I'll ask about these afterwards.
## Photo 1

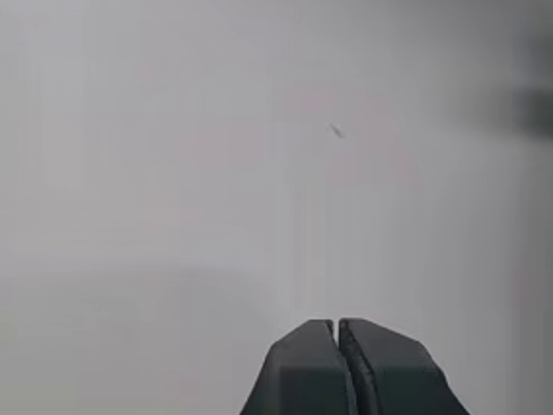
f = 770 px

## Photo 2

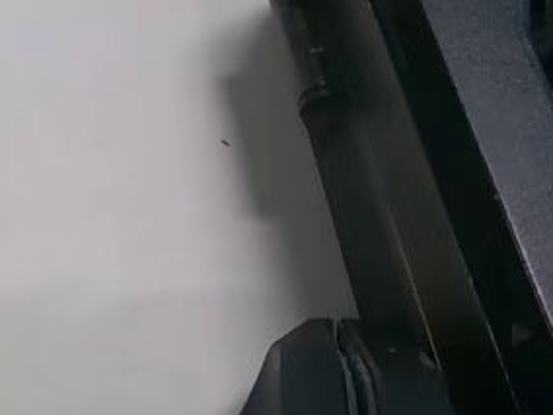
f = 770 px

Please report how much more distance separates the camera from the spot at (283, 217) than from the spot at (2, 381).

0.026 m.

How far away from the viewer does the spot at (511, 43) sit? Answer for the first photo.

0.178 m.

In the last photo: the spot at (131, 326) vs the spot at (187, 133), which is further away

The spot at (187, 133).

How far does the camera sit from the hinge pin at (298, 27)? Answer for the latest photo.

0.119 m.

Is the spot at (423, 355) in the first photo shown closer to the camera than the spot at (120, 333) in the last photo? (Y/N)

Y.

